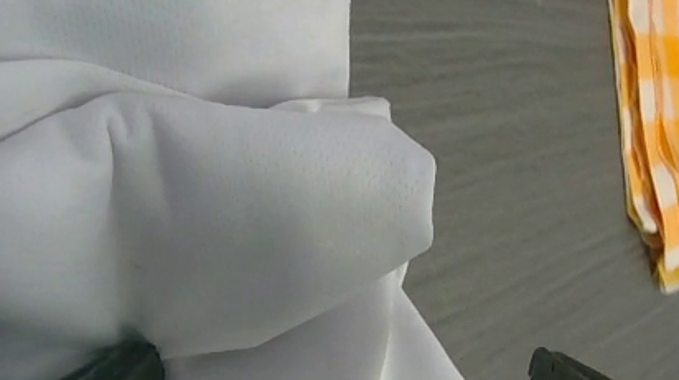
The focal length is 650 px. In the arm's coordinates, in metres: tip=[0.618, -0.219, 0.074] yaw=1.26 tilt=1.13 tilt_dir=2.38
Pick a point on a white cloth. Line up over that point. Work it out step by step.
White cloth: pixel (66, 173)
Spot straight below the gripper: (340, 355)
Offset right in the picture ≈ -0.059 m
Offset up in the picture ≈ 0.034 m
Picture right, in the arm's axes = (cos(yaw), sin(yaw)) = (cos(1.26), sin(1.26)) = (0.306, 0.952)
Picture up, in the arm's axes = (-sin(yaw), cos(yaw)) = (-0.952, 0.306)
Move = offset right * picture right + offset up * picture up = -0.059 * (0.306, 0.952) + 0.034 * (-0.952, 0.306) = (-0.050, -0.046) m
Target = tip + move = (0.618, -0.219) + (-0.050, -0.046) = (0.568, -0.265) m
Length of the move = sqrt((-0.050)^2 + (-0.046)^2) = 0.068 m
Lined up before the move (within 0.02 m)? 0.068 >= 0.02, so no
